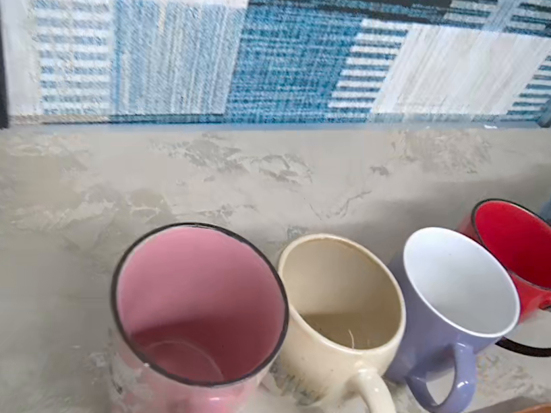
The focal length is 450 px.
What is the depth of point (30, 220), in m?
0.366
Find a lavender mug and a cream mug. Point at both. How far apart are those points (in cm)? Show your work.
Lavender mug: pixel (458, 289), depth ≈ 34.9 cm
Cream mug: pixel (341, 289), depth ≈ 32.5 cm
Gap in the image plane ≈ 9.6 cm
Depth gap = 34.9 - 32.5 = 2.4 cm
Distance = sqrt(gap in the image plane^2 + depth gap^2) = sqrt(9.6^2 + 2.4^2) = 9.9 cm
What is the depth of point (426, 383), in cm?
36.4
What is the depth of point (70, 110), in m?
0.461
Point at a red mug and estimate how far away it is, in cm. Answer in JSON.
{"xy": [525, 244], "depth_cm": 39.2}
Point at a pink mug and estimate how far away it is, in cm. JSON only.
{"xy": [197, 292], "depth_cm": 26.9}
